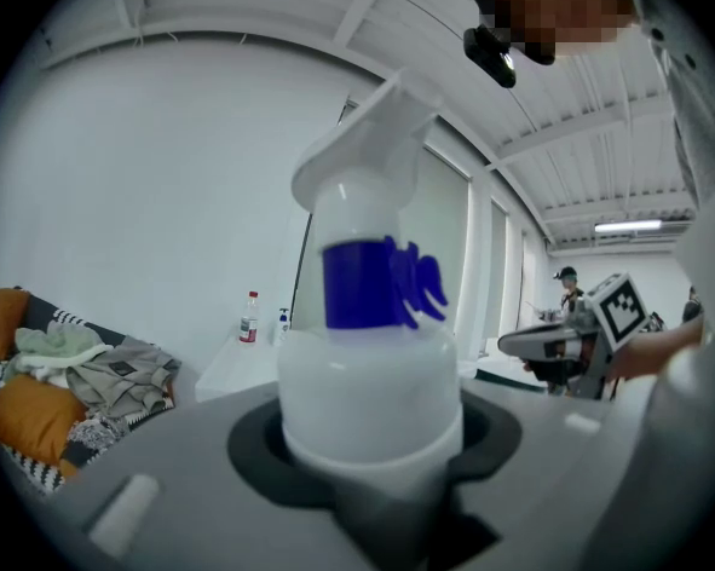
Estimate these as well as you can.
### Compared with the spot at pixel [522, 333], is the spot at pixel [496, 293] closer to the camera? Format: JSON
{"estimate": false}

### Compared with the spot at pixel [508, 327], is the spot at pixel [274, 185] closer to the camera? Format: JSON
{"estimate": true}

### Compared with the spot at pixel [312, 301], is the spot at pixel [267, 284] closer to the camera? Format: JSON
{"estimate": true}

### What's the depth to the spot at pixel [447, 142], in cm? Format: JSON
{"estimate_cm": 134.5}

